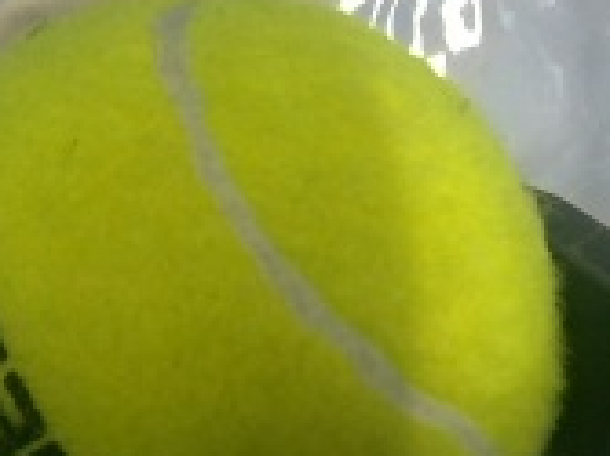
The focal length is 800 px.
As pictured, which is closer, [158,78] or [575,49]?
[158,78]

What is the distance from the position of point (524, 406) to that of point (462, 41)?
0.252 metres

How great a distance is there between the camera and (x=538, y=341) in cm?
7.8

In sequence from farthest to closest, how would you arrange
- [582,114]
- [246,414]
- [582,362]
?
[582,114] → [582,362] → [246,414]

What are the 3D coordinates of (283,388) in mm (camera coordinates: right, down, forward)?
(-2, 12, 62)

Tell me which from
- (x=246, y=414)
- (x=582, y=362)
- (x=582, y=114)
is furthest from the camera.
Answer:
(x=582, y=114)

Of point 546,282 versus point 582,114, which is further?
point 582,114

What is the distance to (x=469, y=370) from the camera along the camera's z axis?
70 mm

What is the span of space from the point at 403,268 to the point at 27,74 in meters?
0.039

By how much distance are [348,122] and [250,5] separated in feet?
0.058

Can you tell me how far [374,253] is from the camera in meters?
0.068

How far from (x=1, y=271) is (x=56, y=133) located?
0.045 ft

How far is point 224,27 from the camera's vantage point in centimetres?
7.6

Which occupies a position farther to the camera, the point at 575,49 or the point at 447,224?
the point at 575,49

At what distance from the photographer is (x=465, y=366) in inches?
2.75

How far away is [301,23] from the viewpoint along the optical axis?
0.263 feet

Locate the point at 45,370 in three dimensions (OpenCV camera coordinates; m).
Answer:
(-0.020, 0.011, 0.060)

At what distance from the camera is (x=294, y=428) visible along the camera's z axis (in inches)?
2.45

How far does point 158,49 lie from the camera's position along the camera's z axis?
0.240ft

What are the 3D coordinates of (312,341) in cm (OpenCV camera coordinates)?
(0.0, 0.9, 6.4)

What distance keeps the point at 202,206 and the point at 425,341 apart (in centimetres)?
2.1

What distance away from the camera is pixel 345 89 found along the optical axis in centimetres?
7.5
